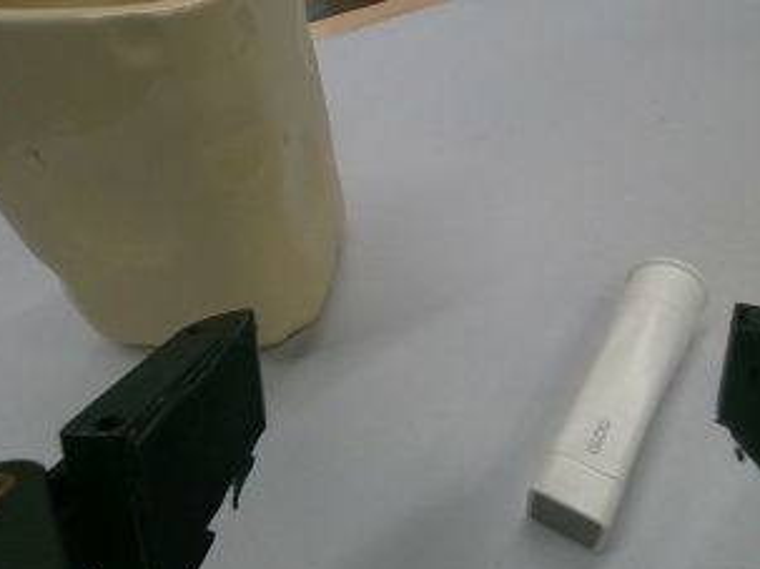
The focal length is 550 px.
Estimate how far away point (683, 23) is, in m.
0.37
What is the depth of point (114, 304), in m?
0.17
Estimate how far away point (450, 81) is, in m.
0.33
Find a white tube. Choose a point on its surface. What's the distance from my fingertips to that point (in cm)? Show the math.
Where the fingertips would meet: pixel (480, 337), depth ≈ 11.4 cm
White tube: pixel (623, 387), depth ≈ 14.6 cm
Ahead = object depth - fingertip depth = 14.6 - 11.4 = 3.2 cm
Right of the fingertips ≈ 4.1 cm
Down from the fingertips ≈ 1.6 cm
Total distance = sqrt(ahead^2 + right^2 + down^2) = sqrt(3.2^2 + 4.1^2 + 1.6^2) = 5.4 cm
